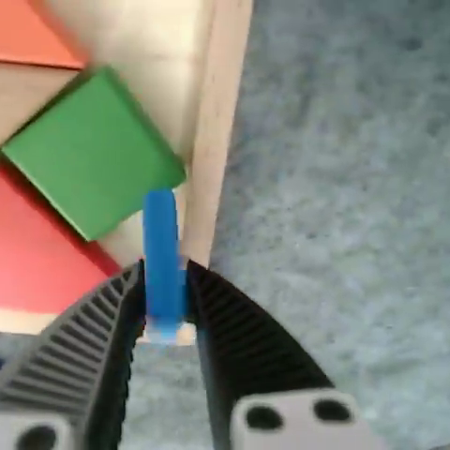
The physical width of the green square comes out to 34 millimetres.
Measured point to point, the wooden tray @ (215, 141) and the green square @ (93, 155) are 32 millimetres apart.
